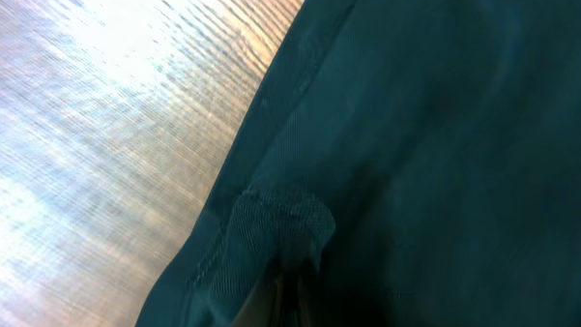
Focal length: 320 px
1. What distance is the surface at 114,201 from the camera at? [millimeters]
122 mm.
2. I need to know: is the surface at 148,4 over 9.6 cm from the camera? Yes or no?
Yes.
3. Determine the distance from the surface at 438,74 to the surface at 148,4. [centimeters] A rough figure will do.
13 cm.
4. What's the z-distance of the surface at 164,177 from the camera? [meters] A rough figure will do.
0.12 m.
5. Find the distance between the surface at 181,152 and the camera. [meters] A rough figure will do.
0.13 m.
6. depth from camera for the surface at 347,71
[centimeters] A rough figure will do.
14 cm.
